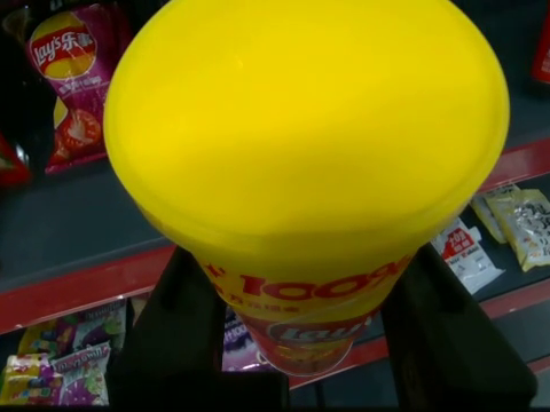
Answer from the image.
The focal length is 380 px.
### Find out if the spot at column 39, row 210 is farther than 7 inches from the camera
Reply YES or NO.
YES.

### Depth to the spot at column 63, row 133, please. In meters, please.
0.438 meters or so.

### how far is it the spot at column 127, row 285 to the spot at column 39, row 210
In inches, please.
Straight line: 6.2 inches.

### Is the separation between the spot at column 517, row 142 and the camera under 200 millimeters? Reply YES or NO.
NO.

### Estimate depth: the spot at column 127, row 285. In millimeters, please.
Its depth is about 358 millimeters.

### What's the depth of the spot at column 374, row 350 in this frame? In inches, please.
27.1 inches, roughly.

